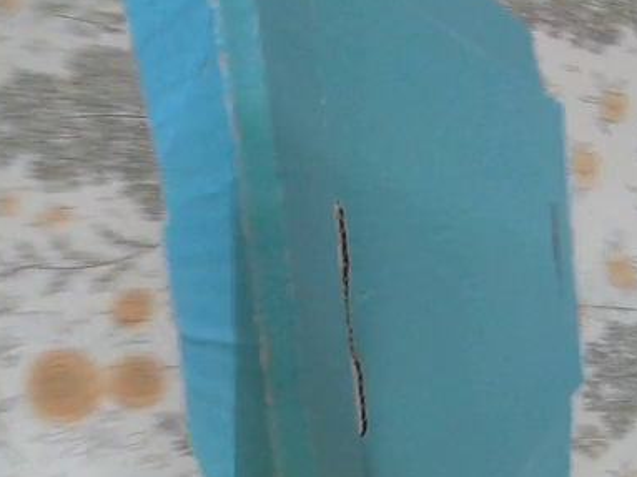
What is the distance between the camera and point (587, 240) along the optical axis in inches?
13.42

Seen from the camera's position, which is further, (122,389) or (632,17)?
(632,17)

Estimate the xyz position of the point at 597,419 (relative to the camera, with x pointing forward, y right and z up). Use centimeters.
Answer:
(32.6, 14.0, -9.1)

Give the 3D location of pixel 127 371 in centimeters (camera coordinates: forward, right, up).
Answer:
(33.2, -10.1, -7.0)

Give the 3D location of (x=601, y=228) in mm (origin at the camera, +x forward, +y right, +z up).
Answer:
(343, 145, 4)

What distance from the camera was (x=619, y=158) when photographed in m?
0.350

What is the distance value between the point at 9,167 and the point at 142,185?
0.251ft

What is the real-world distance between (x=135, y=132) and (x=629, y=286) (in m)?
0.272

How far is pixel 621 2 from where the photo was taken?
0.365 m

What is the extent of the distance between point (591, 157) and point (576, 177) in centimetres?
1.4

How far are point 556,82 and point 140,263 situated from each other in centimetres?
24.0

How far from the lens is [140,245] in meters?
0.344

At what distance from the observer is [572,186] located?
0.344 metres

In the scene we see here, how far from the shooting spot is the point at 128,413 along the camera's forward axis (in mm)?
328

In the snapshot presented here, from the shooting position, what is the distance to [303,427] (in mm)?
75

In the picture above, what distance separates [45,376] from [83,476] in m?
0.057

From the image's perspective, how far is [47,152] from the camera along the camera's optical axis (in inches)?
13.95

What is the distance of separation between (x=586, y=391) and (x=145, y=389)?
0.739ft

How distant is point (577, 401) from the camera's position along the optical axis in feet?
1.066
